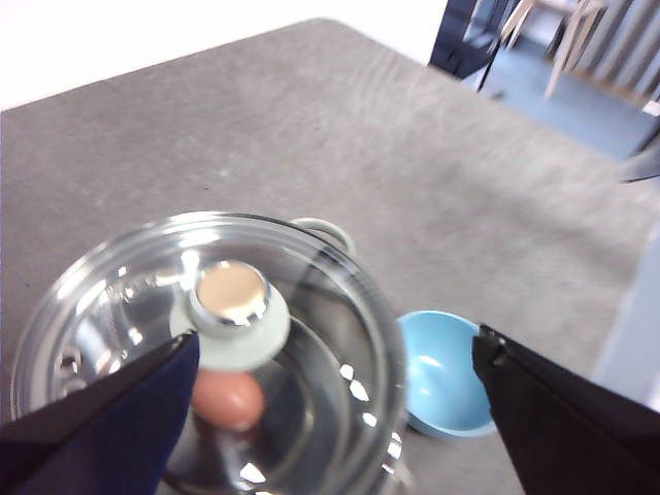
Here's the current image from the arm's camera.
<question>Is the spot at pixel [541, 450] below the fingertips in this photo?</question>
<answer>yes</answer>
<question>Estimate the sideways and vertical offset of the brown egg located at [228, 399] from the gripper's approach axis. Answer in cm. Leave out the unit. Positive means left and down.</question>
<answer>+8.1, +15.6</answer>
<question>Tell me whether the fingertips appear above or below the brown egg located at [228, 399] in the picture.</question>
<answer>above</answer>
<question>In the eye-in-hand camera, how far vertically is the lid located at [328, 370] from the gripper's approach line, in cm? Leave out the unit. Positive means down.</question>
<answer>+16.5</answer>
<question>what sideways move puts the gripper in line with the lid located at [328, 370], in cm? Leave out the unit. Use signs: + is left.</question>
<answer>+0.8</answer>
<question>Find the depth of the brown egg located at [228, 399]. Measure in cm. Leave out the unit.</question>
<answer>34.9</answer>
